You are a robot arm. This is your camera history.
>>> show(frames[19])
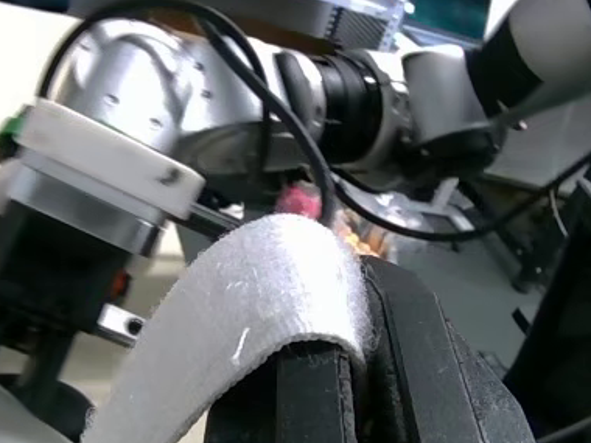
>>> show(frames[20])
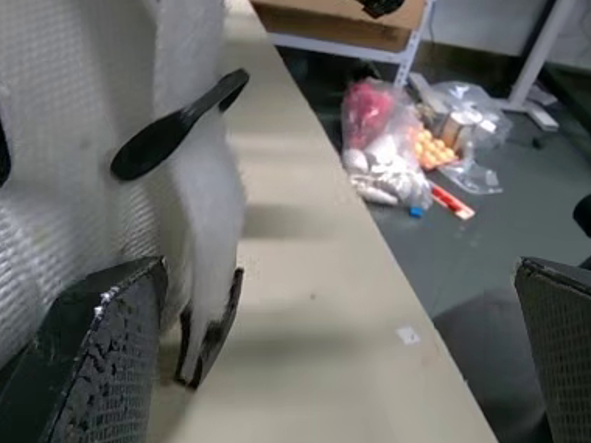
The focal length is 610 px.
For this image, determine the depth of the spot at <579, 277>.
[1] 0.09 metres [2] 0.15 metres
[1] 0.09 metres
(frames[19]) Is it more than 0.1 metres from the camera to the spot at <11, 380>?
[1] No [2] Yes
[2] Yes
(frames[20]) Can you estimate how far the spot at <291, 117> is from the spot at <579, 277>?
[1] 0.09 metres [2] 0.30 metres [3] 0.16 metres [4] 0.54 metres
[3] 0.16 metres
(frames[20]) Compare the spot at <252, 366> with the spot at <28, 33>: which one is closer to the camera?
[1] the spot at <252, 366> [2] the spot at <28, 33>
[2] the spot at <28, 33>
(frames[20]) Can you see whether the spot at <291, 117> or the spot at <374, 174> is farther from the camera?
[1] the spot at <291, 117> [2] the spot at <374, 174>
[2] the spot at <374, 174>
